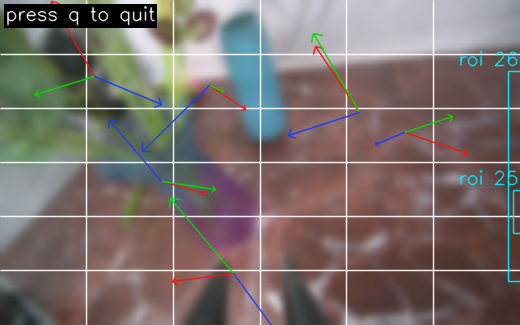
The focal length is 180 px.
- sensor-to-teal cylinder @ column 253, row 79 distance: 31.7 centimeters
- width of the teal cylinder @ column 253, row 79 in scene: 8.3 centimeters
